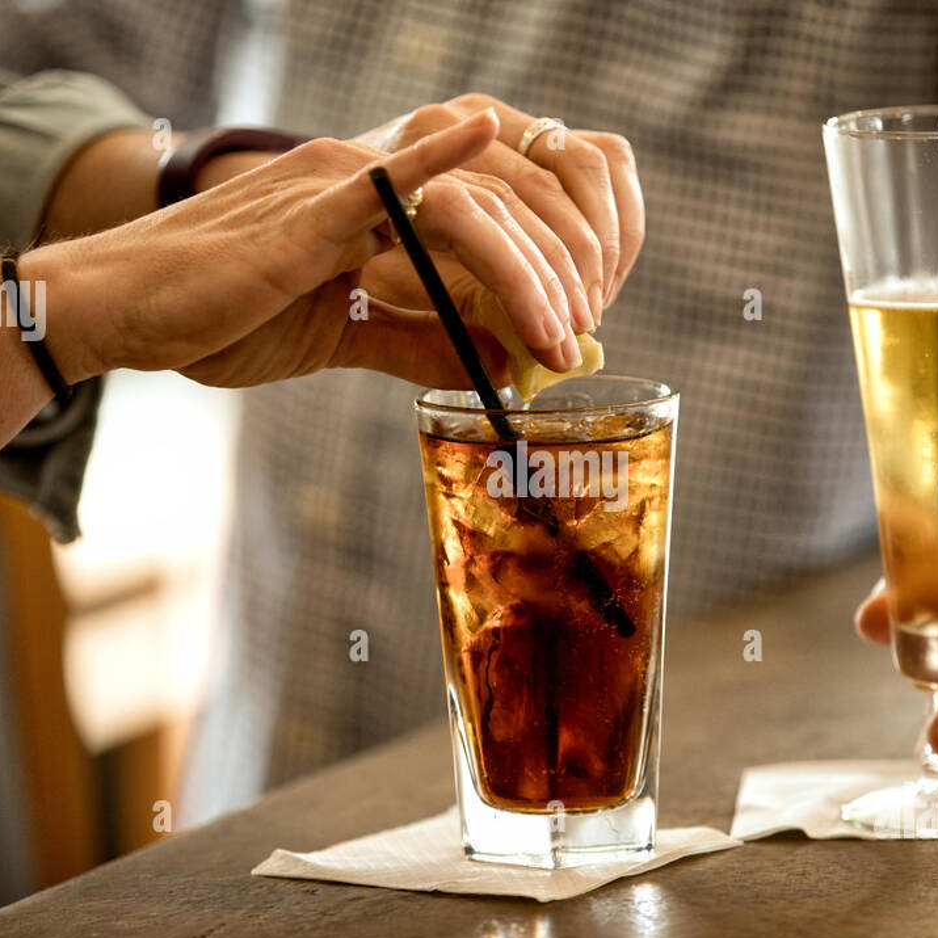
Any idea how wide the black wristband near <210, 148> is? Use meters. Round it. Answer in a sentence. I'd put it at 0.01 meters.
Depth of the black bracelet near <30, 335> from the viewer? Use meters. Round it. Answer in a sentence. The depth is 0.70 meters.
Of the two, the white paper napkin near <462, 873> and the black wristband near <210, 148>, which one is farther back? Tell me briefly. The black wristband, by depth.
The black drinking straw near <488, 392> is how far from the camera? Use meters. Round it. Tell me briefly. About 0.73 meters.
